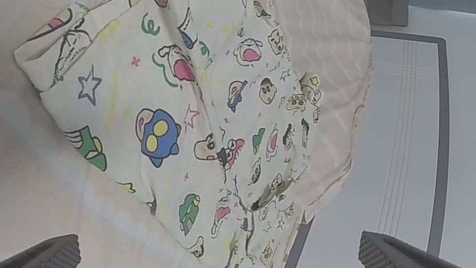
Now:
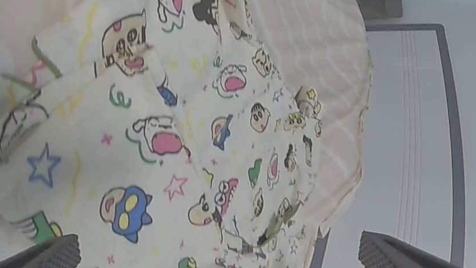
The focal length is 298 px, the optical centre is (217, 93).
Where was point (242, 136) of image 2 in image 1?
[251, 104]
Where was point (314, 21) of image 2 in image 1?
[324, 15]
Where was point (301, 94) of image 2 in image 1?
[305, 79]
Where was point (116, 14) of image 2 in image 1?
out of view
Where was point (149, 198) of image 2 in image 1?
[174, 135]
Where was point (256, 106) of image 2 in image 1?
[265, 81]
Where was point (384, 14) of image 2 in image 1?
[389, 22]
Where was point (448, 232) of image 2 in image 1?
[426, 230]
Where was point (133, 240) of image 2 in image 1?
[157, 164]
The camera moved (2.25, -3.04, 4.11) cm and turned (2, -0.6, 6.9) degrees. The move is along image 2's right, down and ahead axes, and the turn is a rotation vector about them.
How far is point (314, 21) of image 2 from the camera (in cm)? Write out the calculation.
Same point in image 1: (324, 15)
Lens distortion: too large to triangulate
Estimated depth ≈ 66.2 cm
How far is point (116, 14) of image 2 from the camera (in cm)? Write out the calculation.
Same point in image 1: out of view, so can't triangulate
Estimated depth ≈ 18.8 cm
